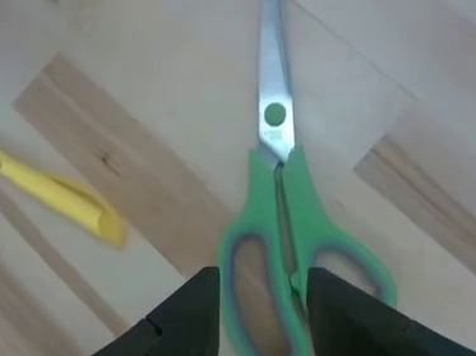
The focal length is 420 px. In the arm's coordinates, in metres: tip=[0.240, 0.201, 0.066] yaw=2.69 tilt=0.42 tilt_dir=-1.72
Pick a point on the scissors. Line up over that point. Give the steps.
Scissors: pixel (304, 232)
Where the gripper would land: (270, 259)
Offset right in the picture ≈ 0.015 m
Offset up in the picture ≈ 0.012 m
Picture right, in the arm's axes = (cos(yaw), sin(yaw)) = (cos(2.69), sin(2.69)) = (-0.900, 0.436)
Picture up, in the arm's axes = (-sin(yaw), cos(yaw)) = (-0.436, -0.900)
Move = offset right * picture right + offset up * picture up = 0.015 * (-0.900, 0.436) + 0.012 * (-0.436, -0.900) = (-0.019, -0.004) m
Goal = tip + move = (0.240, 0.201) + (-0.019, -0.004) = (0.221, 0.197) m
Length of the move = sqrt((-0.019)^2 + (-0.004)^2) = 0.019 m
Lined up already (within 0.02 m)? 0.019 < 0.02, so yes
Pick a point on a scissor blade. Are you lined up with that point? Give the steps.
Scissor blade: pixel (276, 124)
Where the gripper would land: (270, 259)
Offset right in the picture ≈ 0.003 m
Offset up in the picture ≈ 0.063 m
Picture right, in the arm's axes = (cos(yaw), sin(yaw)) = (cos(2.69), sin(2.69)) = (-0.900, 0.436)
Picture up, in the arm's axes = (-sin(yaw), cos(yaw)) = (-0.436, -0.900)
Move = offset right * picture right + offset up * picture up = 0.003 * (-0.900, 0.436) + 0.063 * (-0.436, -0.900) = (-0.030, -0.055) m
Goal = tip + move = (0.240, 0.201) + (-0.030, -0.055) = (0.210, 0.146) m
Length of the move = sqrt((-0.030)^2 + (-0.055)^2) = 0.063 m
Lined up (within 0.02 m)? 0.063 >= 0.02, so no
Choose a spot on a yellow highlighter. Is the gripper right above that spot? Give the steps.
Yellow highlighter: pixel (74, 200)
Where the gripper would land: (270, 259)
Offset right in the picture ≈ -0.093 m
Offset up in the picture ≈ 0.027 m
Picture right, in the arm's axes = (cos(yaw), sin(yaw)) = (cos(2.69), sin(2.69)) = (-0.900, 0.436)
Picture up, in the arm's axes = (-sin(yaw), cos(yaw)) = (-0.436, -0.900)
Move = offset right * picture right + offset up * picture up = -0.093 * (-0.900, 0.436) + 0.027 * (-0.436, -0.900) = (0.072, -0.065) m
Goal = tip + move = (0.240, 0.201) + (0.072, -0.065) = (0.312, 0.136) m
Length of the move = sqrt(0.072^2 + (-0.065)^2) = 0.097 m
Lined up (within 0.02 m)? 0.097 >= 0.02, so no
